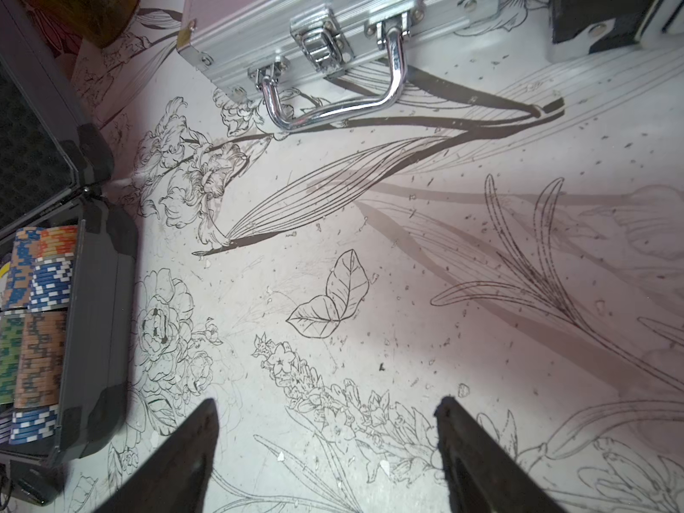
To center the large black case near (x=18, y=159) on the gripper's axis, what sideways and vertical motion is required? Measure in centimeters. 30.8 left / 3.7 up
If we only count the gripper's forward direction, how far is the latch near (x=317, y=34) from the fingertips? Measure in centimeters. 15.7
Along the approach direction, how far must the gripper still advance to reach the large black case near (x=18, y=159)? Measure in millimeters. 229
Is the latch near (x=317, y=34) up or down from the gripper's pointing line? up
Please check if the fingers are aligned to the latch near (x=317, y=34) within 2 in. Nope
